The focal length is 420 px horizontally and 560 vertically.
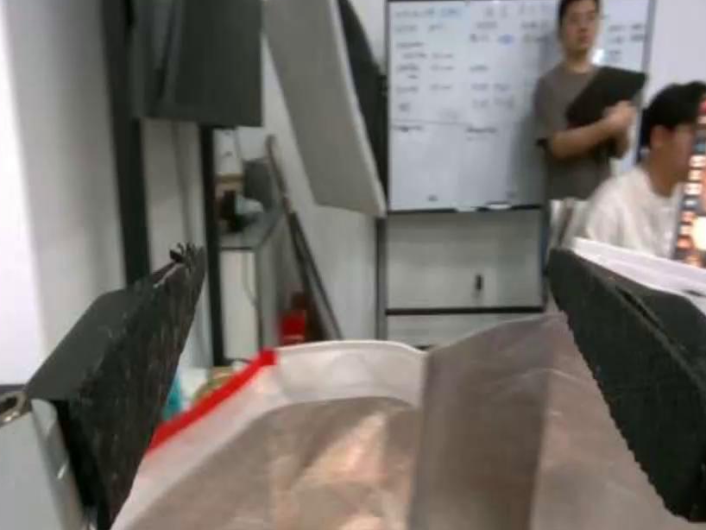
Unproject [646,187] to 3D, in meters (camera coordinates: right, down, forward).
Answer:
(1.187, -0.235, 1.685)

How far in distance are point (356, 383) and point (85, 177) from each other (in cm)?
72.3

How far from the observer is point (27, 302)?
2.079ft

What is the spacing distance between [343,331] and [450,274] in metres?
0.789

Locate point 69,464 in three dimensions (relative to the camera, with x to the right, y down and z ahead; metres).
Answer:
(-0.051, 0.027, 0.073)

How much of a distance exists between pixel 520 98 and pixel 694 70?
1137 mm

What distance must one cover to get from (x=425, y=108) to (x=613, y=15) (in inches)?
47.68

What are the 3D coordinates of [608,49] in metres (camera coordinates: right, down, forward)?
(1.578, -0.997, 2.565)

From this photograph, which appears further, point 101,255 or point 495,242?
point 495,242

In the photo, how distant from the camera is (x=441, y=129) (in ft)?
8.402

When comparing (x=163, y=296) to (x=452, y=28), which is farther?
(x=452, y=28)

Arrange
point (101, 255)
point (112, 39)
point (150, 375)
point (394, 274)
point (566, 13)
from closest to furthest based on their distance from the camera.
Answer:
point (150, 375)
point (112, 39)
point (101, 255)
point (566, 13)
point (394, 274)

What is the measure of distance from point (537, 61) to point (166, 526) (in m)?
2.794

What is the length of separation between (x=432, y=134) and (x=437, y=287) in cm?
78.7

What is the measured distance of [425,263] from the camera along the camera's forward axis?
2847 millimetres

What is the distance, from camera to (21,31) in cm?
61.2

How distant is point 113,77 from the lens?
676 millimetres

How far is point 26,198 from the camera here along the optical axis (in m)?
0.627

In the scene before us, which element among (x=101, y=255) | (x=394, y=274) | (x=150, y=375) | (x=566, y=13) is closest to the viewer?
(x=150, y=375)

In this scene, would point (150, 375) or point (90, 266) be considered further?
point (90, 266)

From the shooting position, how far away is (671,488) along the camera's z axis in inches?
3.21

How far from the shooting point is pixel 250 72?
1.307m

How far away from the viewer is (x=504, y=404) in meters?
0.276
